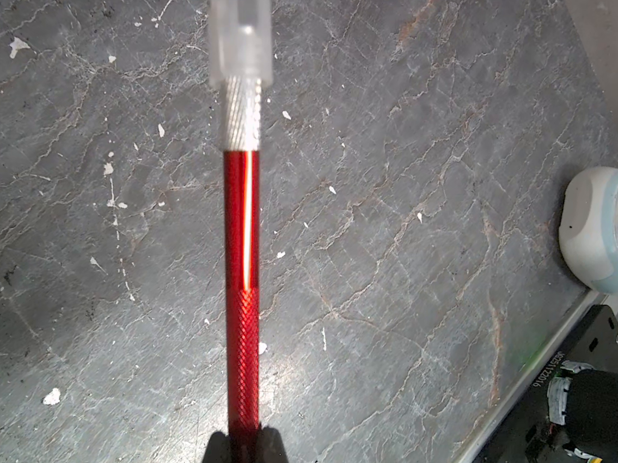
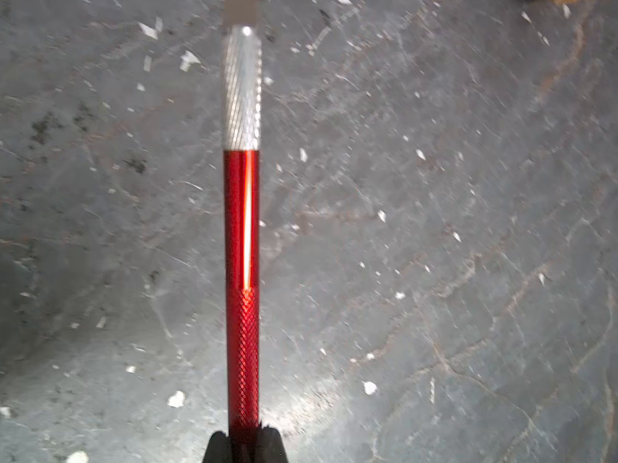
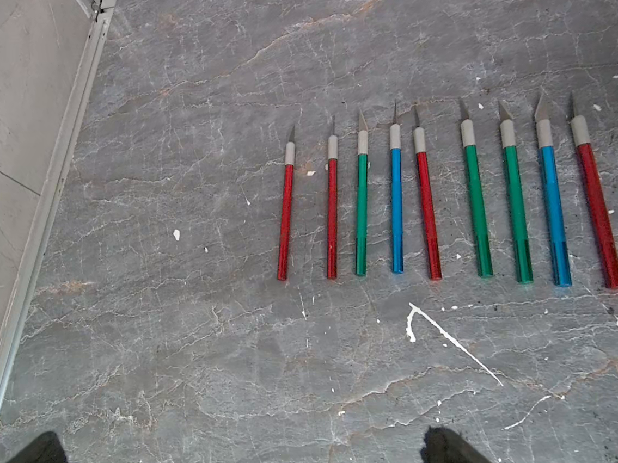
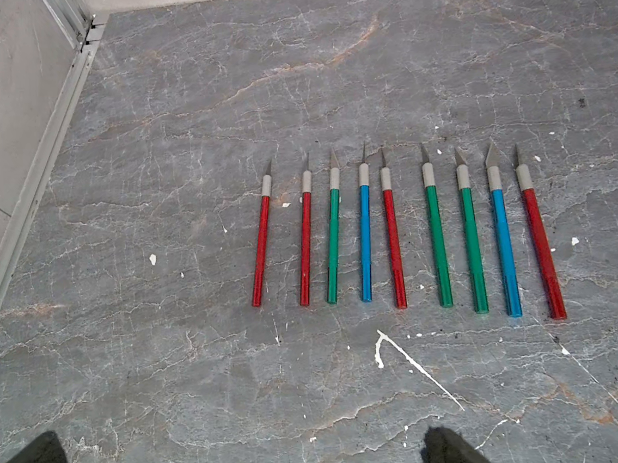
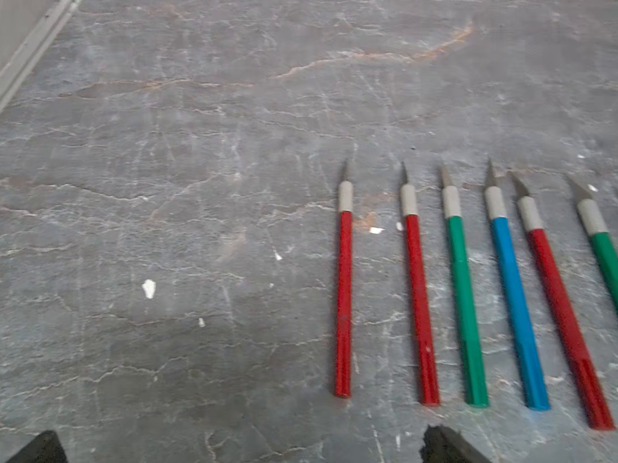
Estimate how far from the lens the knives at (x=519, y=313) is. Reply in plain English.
The knives at (x=519, y=313) has a depth from the camera of 196 millimetres.
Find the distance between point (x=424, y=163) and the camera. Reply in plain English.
Relative to the camera, point (x=424, y=163) sits at a depth of 249 millimetres.
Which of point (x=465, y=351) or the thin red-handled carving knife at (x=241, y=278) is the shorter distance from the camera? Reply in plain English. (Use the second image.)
Weighing point (x=465, y=351) against the thin red-handled carving knife at (x=241, y=278) for camera distance, the nearer is the thin red-handled carving knife at (x=241, y=278).
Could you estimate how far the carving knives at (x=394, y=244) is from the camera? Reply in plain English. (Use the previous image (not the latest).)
The z-distance from the camera to the carving knives at (x=394, y=244) is 303 millimetres.
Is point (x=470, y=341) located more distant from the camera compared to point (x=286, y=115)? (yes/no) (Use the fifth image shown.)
No
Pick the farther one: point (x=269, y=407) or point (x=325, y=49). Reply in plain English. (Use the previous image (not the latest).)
Of point (x=269, y=407) and point (x=325, y=49), the one farther from the camera is point (x=325, y=49).
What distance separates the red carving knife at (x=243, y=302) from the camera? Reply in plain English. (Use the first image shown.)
The red carving knife at (x=243, y=302) appears at a camera distance of 73 millimetres.
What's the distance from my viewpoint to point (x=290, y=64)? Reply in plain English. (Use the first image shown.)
The estimated depth of point (x=290, y=64) from the camera is 258 millimetres.
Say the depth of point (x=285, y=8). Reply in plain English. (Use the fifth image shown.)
The distance between the lens and point (x=285, y=8) is 329 millimetres.
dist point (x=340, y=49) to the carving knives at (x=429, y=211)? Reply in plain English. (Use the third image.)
Point (x=340, y=49) and the carving knives at (x=429, y=211) are 169 millimetres apart.
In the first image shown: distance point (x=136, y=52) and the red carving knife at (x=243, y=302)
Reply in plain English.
The direct distance between point (x=136, y=52) and the red carving knife at (x=243, y=302) works out to 192 millimetres.
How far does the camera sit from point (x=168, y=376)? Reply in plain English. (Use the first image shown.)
Point (x=168, y=376) has a depth from the camera of 187 millimetres.
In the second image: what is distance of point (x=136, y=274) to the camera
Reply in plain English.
Point (x=136, y=274) is at a depth of 171 millimetres.
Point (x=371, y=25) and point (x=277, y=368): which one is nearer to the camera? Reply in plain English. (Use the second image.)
Between point (x=371, y=25) and point (x=277, y=368), the lens is nearest to point (x=277, y=368).
